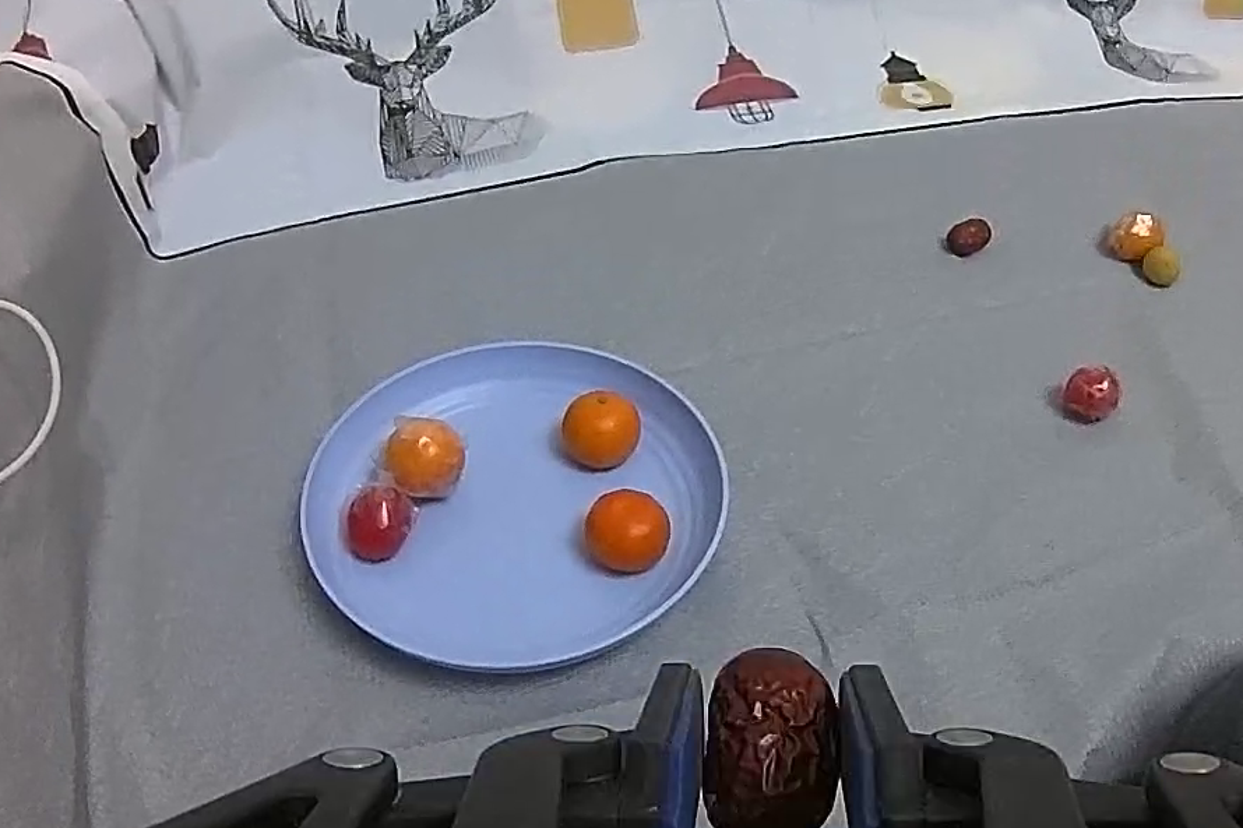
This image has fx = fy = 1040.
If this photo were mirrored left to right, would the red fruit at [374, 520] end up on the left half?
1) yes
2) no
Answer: 2) no
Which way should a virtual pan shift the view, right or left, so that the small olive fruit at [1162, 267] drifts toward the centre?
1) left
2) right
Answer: 2) right
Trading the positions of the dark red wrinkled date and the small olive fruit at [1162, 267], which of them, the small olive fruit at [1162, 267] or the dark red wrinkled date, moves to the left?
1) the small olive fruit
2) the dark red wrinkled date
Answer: 1) the small olive fruit
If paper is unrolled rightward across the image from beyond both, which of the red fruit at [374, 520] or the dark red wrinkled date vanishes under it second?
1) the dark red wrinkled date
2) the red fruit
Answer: 1) the dark red wrinkled date
